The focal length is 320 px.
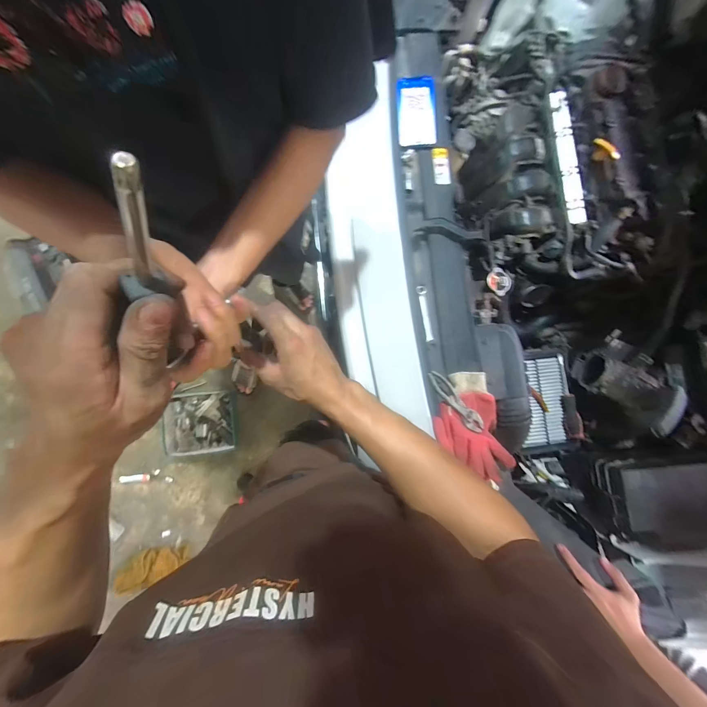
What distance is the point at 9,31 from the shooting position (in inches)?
8.16

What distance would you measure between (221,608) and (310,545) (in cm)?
7.8

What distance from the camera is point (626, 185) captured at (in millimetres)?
680

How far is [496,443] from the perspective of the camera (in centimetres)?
58.8

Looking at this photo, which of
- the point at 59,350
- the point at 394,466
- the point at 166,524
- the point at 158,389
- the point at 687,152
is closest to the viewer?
the point at 59,350

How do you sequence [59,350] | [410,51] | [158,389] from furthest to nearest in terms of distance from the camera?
[410,51] > [158,389] > [59,350]

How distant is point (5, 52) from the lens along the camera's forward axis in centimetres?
21.7

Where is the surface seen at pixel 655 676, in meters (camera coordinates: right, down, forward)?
(0.444, 0.474, 0.467)

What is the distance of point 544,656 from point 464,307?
1.754 feet

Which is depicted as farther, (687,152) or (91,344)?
(687,152)

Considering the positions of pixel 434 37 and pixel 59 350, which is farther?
pixel 434 37

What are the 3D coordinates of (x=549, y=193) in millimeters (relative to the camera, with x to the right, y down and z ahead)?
(432, -353, 701)

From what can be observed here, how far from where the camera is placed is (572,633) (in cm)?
21.6

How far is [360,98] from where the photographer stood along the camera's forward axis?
33.5 cm

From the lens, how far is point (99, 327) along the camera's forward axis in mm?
153

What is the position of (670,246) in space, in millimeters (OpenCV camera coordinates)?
(717, -242, 720)

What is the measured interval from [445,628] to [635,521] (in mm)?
692

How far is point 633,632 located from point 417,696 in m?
0.593

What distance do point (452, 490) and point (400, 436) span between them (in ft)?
0.250

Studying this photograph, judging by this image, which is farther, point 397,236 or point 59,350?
point 397,236

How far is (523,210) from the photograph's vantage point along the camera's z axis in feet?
2.490

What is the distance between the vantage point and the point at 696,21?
2.507 feet

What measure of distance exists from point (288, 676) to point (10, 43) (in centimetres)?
41.9
